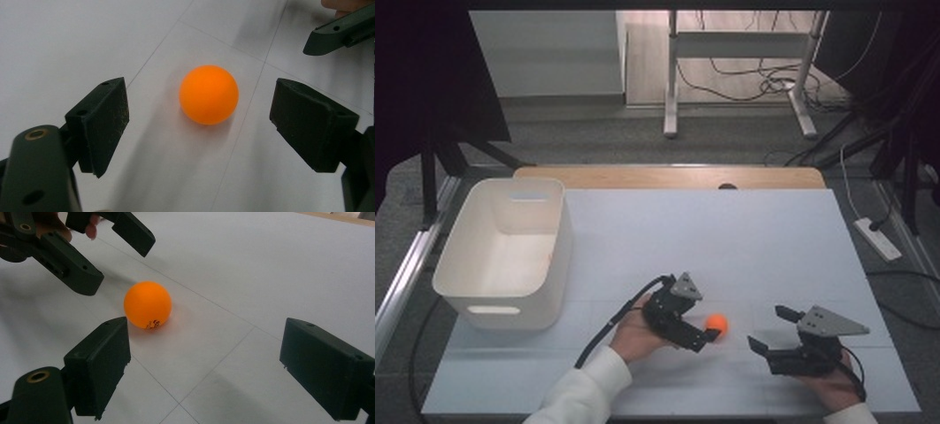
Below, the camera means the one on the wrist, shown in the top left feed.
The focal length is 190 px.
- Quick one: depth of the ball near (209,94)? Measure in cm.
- The distance from the camera to the ball near (209,94) is 11.5 cm.
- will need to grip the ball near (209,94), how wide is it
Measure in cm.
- Measured across, the ball near (209,94) comes to 3.8 cm.
